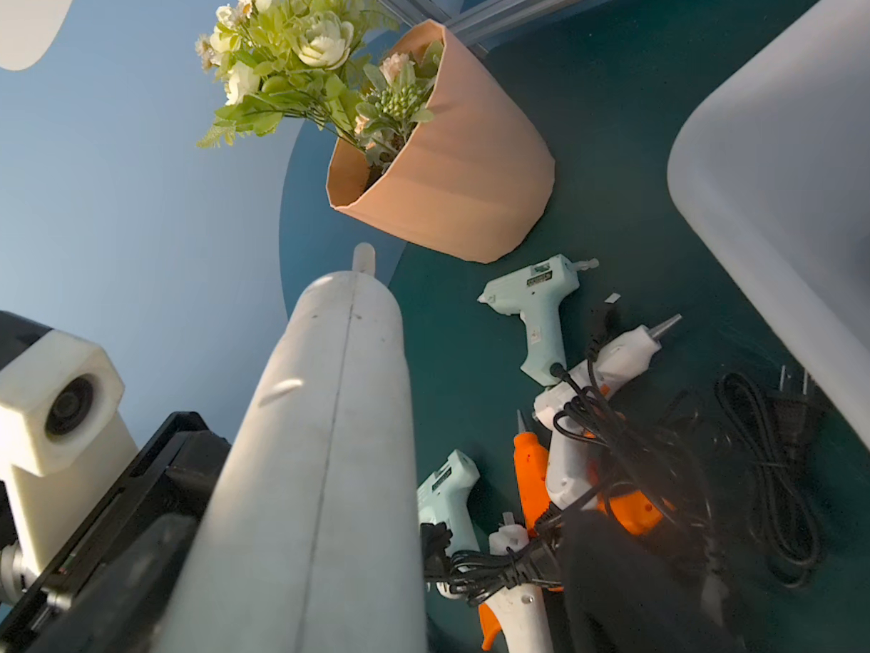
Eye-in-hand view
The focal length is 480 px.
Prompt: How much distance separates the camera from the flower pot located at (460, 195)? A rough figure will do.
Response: 43 centimeters

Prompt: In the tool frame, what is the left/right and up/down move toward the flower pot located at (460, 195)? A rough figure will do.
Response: 8 centimeters right, then 4 centimeters down

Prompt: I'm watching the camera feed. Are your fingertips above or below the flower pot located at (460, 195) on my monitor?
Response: below

